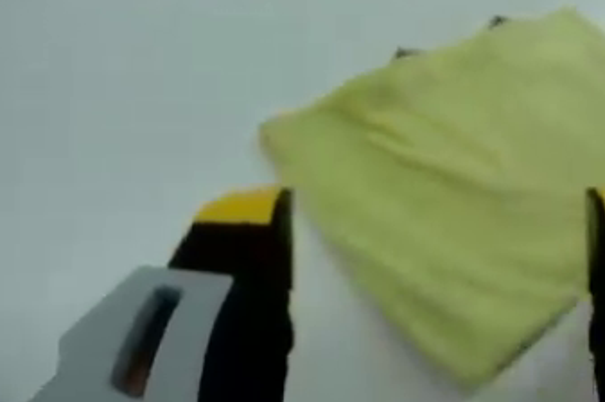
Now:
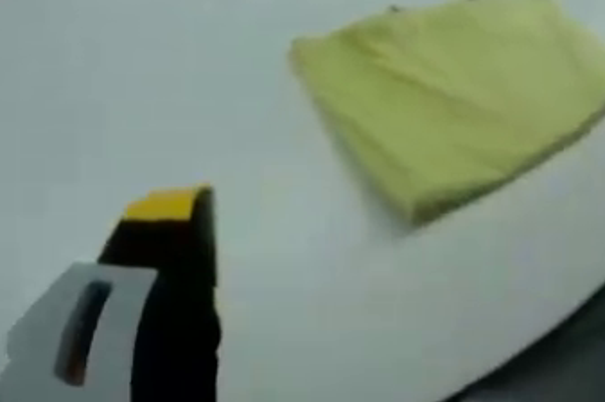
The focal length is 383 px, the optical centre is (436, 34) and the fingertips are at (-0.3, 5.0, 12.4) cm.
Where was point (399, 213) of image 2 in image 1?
[452, 377]
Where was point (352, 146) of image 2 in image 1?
[371, 288]
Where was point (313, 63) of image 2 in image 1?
[294, 154]
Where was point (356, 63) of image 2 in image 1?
[355, 146]
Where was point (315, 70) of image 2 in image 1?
[299, 166]
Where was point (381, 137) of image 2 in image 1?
[410, 271]
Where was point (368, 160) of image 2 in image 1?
[397, 306]
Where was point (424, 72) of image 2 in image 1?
[454, 150]
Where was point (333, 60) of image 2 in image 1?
[322, 144]
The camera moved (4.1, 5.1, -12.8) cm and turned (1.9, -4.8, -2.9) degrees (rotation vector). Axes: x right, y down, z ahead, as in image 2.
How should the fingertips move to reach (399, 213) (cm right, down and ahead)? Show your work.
Match in image 1: (452, 377)
Lens distortion: too large to triangulate
Depth by eye ≈ 26.4 cm
Right of the camera ≈ -2.8 cm
Down from the camera ≈ 13.4 cm
From the fingertips = (right, down, depth) − fingertips = (-2.8, 13.4, 26.4) − (-0.3, 5.0, 12.4) = (-2.5, 8.4, 14.0) cm
Would the fingertips close on that exact spot? no
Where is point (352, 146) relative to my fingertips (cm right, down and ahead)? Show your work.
Match in image 1: (371, 288)
Lens distortion: too large to triangulate
Depth by eye ≈ 29.6 cm
Right of the camera ≈ -6.8 cm
Down from the camera ≈ 9.0 cm
From the fingertips = (right, down, depth) − fingertips = (-6.8, 9.0, 29.6) − (-0.3, 5.0, 12.4) = (-6.5, 4.0, 17.2) cm
Would the fingertips close on that exact spot? no
